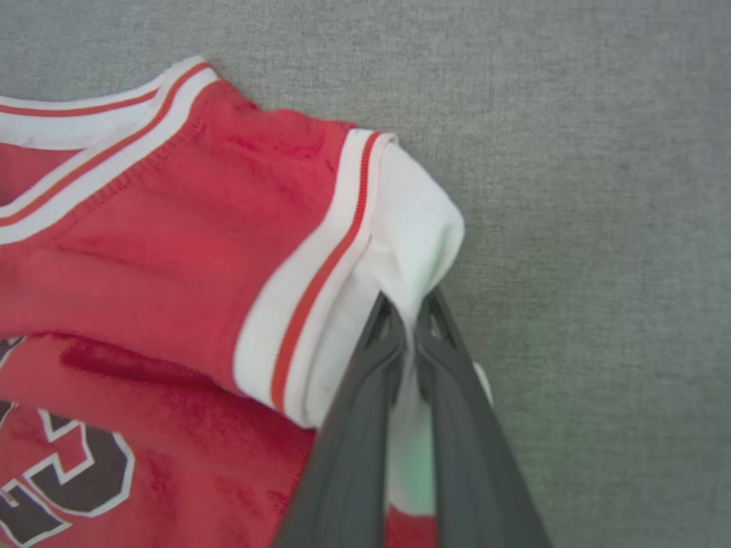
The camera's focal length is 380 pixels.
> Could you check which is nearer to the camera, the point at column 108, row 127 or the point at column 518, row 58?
the point at column 518, row 58
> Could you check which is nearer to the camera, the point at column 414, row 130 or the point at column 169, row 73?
the point at column 414, row 130
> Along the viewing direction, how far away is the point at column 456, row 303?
about 12.7 cm
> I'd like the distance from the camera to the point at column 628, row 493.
about 11.3 cm
